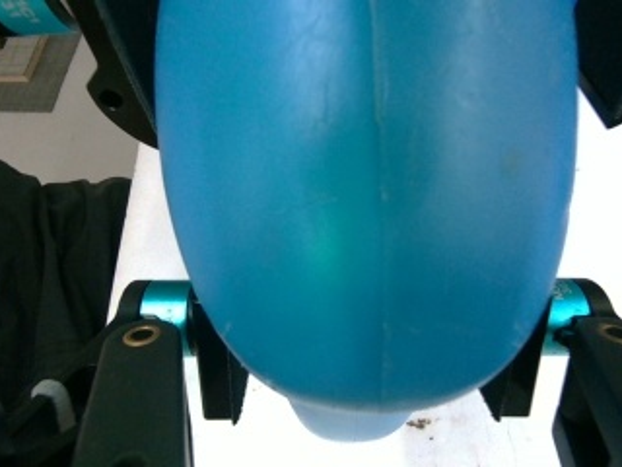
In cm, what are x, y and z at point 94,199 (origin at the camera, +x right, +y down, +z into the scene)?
(-21.0, -3.3, 40.7)

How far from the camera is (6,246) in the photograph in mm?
340

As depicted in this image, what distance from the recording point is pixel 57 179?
119.1 cm

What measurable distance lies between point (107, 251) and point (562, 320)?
37.6 cm

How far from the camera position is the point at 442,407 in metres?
0.302

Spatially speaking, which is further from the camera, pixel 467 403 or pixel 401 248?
pixel 467 403

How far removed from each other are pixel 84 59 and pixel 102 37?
5.387 feet

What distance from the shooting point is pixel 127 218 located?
14.78 inches

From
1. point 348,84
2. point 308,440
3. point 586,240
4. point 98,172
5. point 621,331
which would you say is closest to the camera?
point 348,84

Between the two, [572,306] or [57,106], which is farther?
[57,106]

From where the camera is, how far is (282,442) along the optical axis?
295mm

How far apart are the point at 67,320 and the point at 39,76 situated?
4.619ft

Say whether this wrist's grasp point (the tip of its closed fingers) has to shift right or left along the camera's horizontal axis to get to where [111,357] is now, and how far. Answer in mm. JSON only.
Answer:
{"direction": "left", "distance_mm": 36}

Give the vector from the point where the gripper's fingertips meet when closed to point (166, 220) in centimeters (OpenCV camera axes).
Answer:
(-13.6, -1.8, 26.1)

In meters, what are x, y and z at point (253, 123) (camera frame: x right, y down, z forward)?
(-0.007, -0.013, 0.048)

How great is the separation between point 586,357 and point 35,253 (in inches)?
15.33

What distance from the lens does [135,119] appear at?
8.3 centimetres

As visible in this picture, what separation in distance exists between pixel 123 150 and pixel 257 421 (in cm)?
112.6

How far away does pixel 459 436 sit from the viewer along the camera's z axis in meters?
0.293

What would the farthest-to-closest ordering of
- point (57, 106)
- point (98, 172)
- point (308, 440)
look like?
point (57, 106)
point (98, 172)
point (308, 440)

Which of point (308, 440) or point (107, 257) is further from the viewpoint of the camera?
point (107, 257)

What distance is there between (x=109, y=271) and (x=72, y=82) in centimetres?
128.9

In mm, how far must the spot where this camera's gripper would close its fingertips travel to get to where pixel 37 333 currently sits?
308

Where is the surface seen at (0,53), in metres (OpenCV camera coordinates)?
(-1.064, -0.618, 1.426)

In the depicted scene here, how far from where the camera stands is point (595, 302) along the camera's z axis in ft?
0.240

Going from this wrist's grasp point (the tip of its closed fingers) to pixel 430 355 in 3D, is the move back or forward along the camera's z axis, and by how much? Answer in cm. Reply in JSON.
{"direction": "back", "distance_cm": 5.4}

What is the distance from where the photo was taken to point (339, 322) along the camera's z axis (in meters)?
0.055
